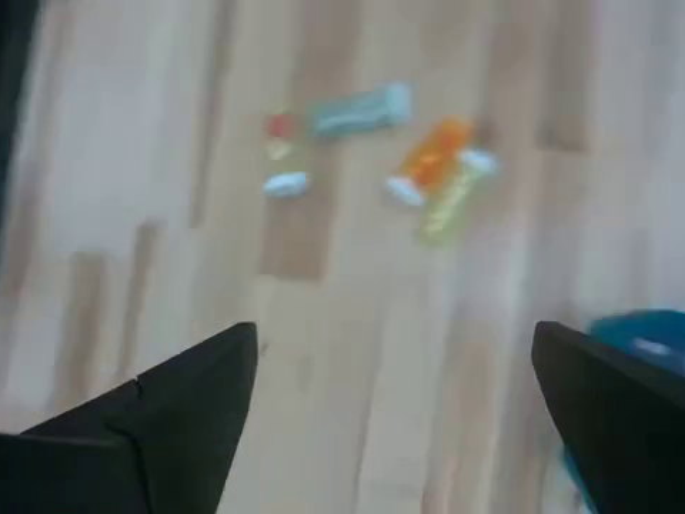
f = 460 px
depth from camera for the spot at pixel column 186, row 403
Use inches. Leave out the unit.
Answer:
2.8
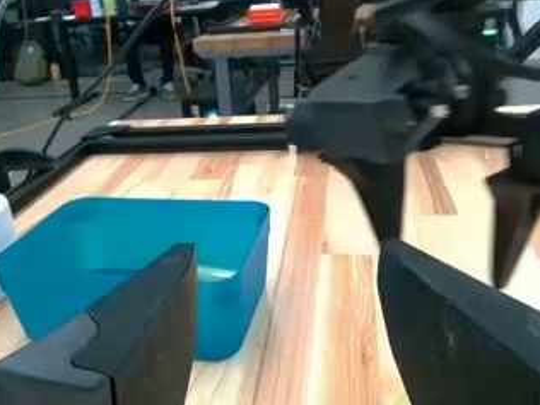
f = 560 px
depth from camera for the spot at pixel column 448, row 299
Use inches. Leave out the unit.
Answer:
3.2
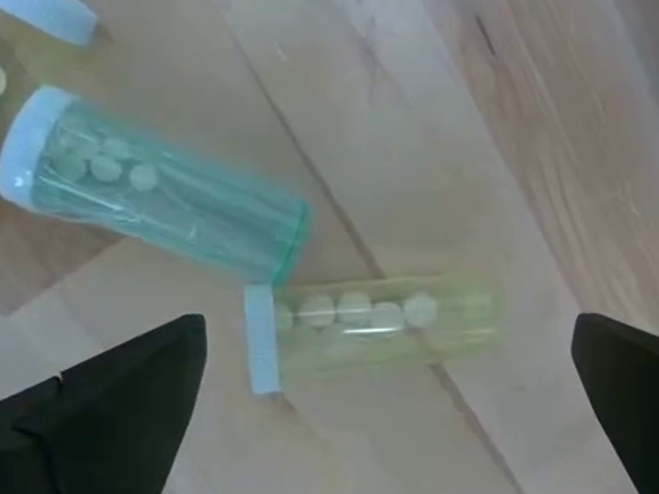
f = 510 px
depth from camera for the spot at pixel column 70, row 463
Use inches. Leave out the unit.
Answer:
2.5
